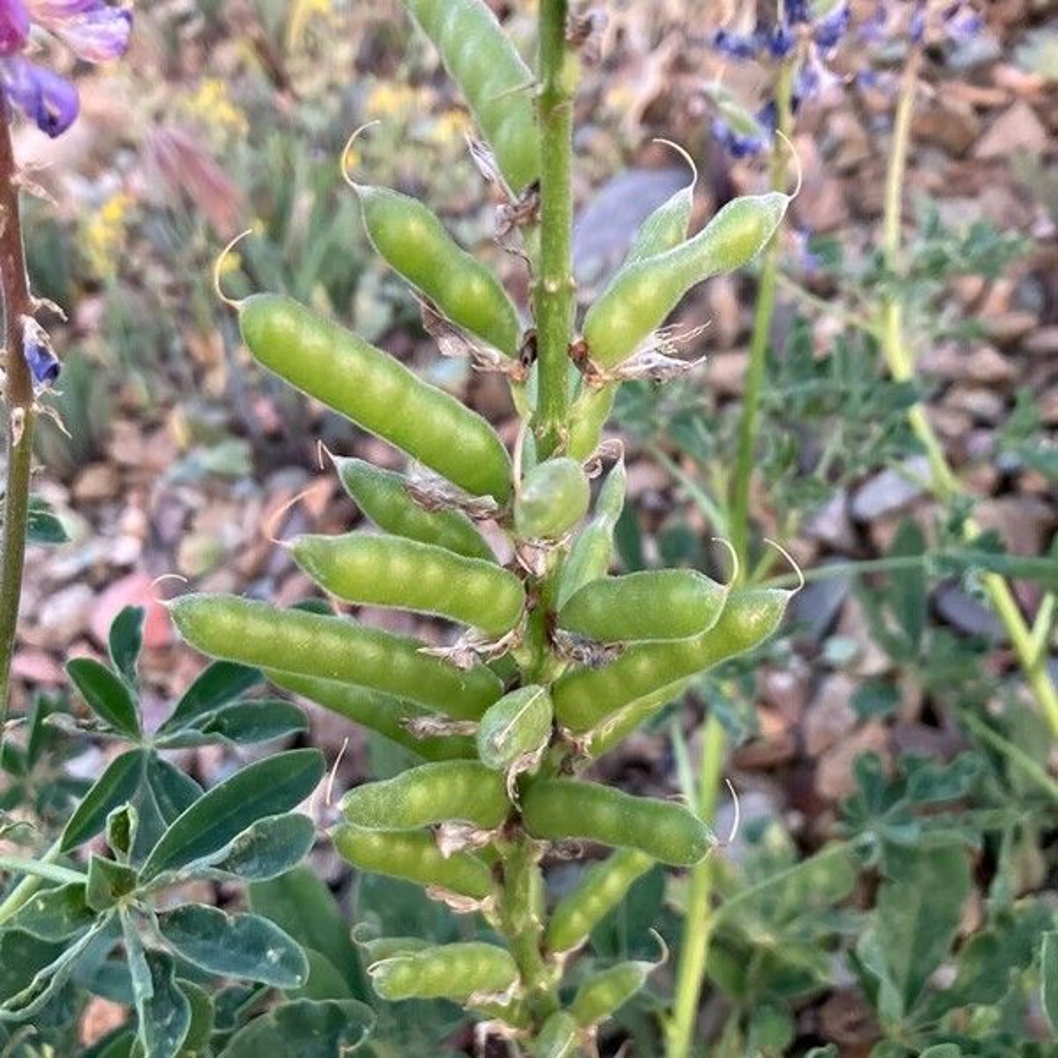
longest extent of the green seed pod at pixel 332,651 ... 4.0 centimeters
